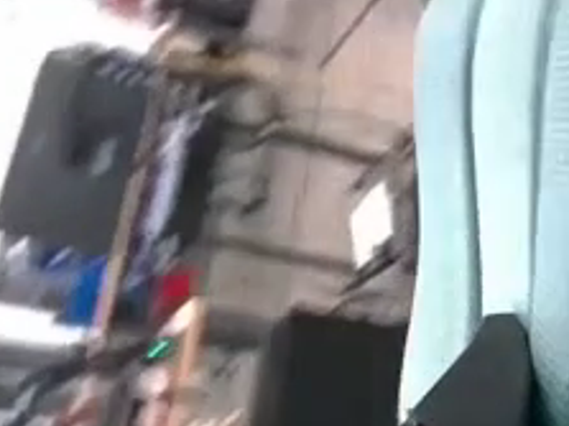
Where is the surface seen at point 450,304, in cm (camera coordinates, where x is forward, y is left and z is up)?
(12.5, -2.5, -1.4)

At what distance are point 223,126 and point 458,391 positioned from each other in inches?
127.69

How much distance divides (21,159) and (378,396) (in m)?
1.505

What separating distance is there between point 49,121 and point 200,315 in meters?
0.892

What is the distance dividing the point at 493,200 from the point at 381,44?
3913 millimetres

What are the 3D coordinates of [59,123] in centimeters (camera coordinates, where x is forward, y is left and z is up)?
(318.6, 77.7, 32.0)

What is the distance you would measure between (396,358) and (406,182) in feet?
2.589

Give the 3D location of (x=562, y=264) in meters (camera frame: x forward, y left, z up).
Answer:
(0.090, -0.032, -0.006)

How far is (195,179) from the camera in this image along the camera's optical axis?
3251 mm

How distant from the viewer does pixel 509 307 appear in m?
0.105

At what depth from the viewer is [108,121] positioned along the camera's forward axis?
126.85 inches

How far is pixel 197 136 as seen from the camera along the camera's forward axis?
3.262 meters

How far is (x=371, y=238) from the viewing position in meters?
3.347

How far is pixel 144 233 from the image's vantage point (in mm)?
3198

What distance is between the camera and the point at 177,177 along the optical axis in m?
3.228

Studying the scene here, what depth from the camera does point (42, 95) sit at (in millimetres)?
3179

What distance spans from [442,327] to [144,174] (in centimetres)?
315.3

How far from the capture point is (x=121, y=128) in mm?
3234
